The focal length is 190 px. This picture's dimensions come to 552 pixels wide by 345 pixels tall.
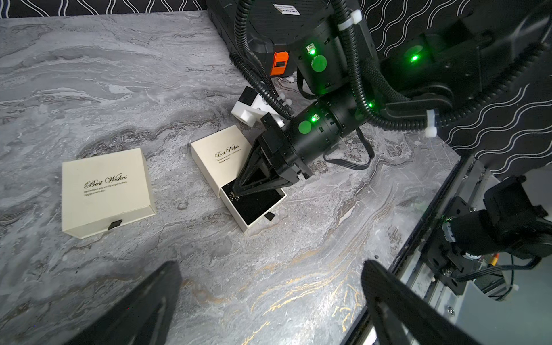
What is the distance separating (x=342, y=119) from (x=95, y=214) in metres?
0.287

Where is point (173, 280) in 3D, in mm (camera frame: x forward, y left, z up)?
(91, 47, -52)

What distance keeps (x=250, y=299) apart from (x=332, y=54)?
27.0 centimetres

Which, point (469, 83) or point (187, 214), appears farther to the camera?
point (187, 214)

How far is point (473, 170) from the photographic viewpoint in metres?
0.501

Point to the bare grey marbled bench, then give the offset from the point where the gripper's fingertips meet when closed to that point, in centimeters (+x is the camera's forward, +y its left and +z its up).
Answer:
[119,74], offset (25.5, 27.7, 20.0)

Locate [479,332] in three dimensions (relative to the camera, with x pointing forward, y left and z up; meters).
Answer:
(0.289, -0.310, -0.237)

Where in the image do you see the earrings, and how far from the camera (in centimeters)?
(234,197), 27.1 centimeters

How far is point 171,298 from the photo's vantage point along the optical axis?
89 millimetres

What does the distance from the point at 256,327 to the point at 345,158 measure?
1.014 ft

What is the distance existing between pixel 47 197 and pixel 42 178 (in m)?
0.028

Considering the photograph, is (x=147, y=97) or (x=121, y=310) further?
(x=147, y=97)

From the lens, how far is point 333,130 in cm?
22.4

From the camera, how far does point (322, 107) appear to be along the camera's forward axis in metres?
0.221

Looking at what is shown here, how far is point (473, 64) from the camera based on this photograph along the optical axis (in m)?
0.152

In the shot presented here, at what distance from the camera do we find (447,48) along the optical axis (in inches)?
6.39

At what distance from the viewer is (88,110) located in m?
0.300

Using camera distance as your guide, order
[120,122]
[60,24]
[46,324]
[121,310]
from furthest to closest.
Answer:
[60,24] → [120,122] → [46,324] → [121,310]

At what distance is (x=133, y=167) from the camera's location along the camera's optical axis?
242 millimetres
